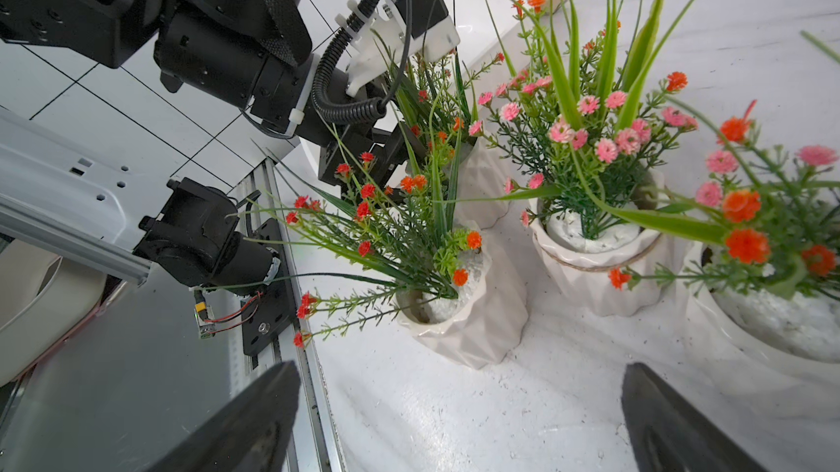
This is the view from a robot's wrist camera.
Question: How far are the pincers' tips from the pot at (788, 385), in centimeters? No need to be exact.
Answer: 15 centimeters.

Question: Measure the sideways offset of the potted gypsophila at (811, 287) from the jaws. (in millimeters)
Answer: Right by 124 millimeters.

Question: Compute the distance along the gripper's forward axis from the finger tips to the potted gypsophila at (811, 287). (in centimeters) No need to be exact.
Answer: 3 centimeters.

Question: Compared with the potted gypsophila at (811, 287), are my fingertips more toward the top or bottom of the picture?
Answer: Bottom.

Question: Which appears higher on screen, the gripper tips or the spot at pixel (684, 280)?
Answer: The spot at pixel (684, 280).

